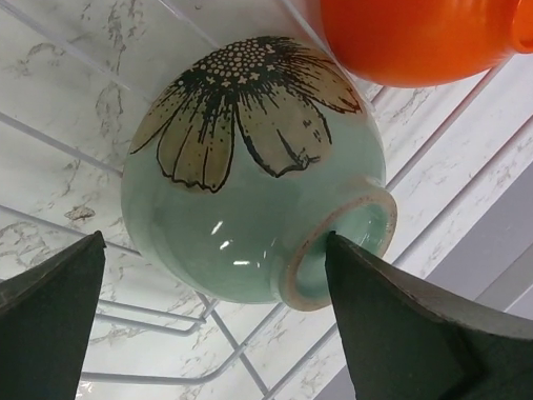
Relative to the jaws, the side-to-side position of the orange bowl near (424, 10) is 7 cm right.
The gap from the gripper tips to the dish rack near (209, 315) is around 15 cm.
